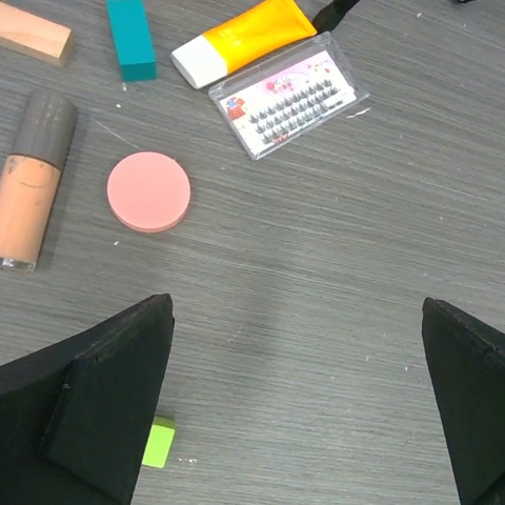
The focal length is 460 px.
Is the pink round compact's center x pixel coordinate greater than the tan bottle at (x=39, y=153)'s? yes
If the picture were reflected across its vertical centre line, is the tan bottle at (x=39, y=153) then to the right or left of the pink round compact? right
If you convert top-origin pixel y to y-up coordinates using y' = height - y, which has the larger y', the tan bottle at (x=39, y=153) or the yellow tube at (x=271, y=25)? the yellow tube
